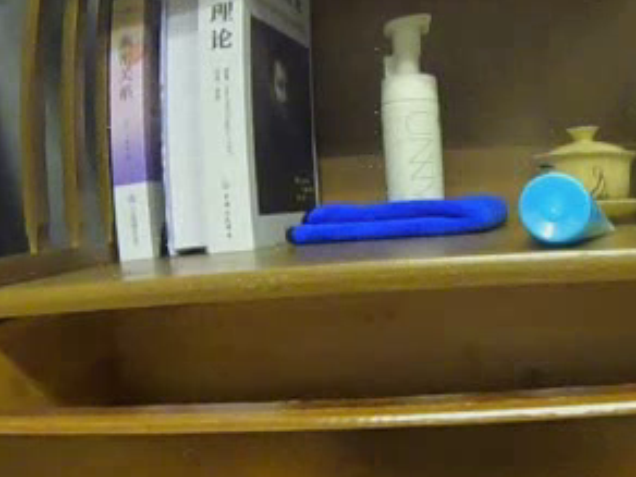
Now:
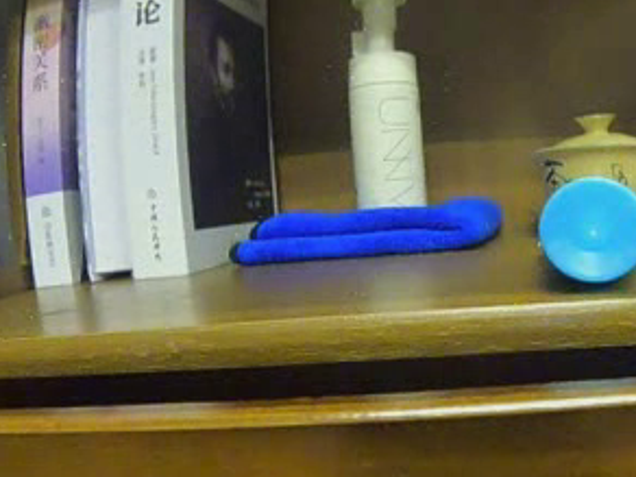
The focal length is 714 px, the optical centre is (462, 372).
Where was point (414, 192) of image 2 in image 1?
[435, 189]
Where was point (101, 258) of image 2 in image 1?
[180, 236]
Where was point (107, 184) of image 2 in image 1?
[187, 177]
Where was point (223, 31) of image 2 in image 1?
[279, 53]
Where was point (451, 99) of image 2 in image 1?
[467, 112]
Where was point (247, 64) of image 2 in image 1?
[296, 79]
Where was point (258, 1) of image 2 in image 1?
[304, 25]
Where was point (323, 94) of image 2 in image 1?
[359, 106]
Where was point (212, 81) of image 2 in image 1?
[271, 95]
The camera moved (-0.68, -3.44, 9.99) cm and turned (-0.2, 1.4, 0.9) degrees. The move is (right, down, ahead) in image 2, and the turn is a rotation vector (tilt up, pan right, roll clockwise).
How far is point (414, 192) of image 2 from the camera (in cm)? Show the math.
In image 1: (435, 189)
Lens distortion: too large to triangulate
Depth: about 42.6 cm
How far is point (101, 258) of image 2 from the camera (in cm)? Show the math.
In image 1: (180, 236)
Lens distortion: too large to triangulate
Depth: about 37.7 cm
